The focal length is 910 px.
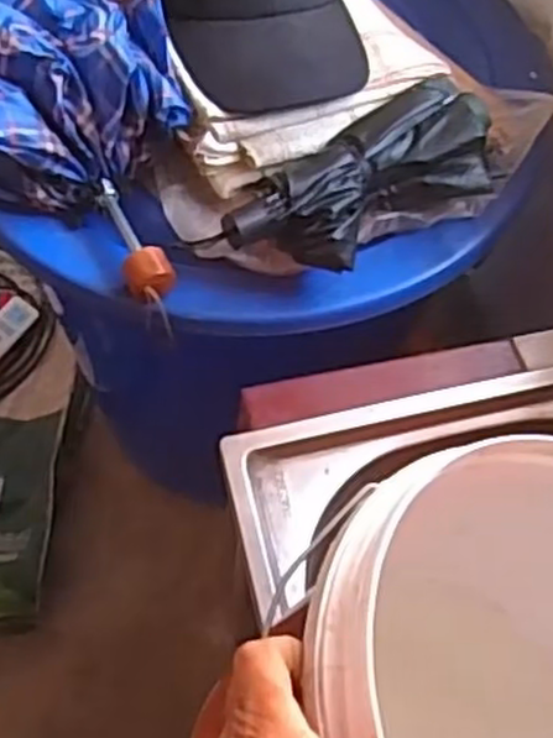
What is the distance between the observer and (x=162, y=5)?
748 mm

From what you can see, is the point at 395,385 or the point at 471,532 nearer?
the point at 471,532

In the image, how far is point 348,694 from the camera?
386 millimetres

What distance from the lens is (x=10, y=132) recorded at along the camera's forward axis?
704 millimetres

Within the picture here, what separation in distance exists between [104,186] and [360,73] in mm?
242

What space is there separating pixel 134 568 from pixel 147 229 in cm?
70.8

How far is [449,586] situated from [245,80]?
16.54 inches

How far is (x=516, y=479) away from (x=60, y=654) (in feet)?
2.677

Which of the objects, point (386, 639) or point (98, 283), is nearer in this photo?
point (386, 639)

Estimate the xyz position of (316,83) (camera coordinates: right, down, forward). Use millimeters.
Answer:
(33, -238, 740)

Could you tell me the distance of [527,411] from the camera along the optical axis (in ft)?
2.476

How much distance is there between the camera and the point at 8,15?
73.0 cm

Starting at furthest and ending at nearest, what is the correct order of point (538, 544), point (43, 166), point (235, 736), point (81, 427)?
point (81, 427), point (43, 166), point (538, 544), point (235, 736)

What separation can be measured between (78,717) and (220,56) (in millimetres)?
862

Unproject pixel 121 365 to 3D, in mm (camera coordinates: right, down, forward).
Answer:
(-192, -5, 1126)

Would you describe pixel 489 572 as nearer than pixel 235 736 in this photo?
No

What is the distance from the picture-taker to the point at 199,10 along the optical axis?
75.6cm

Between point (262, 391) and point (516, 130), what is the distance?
1.046ft

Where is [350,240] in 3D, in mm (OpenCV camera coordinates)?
(58, -102, 714)

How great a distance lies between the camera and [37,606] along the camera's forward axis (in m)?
1.228

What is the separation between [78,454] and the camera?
131.3cm

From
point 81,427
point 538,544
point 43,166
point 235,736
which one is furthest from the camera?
point 81,427

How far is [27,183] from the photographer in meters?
0.756
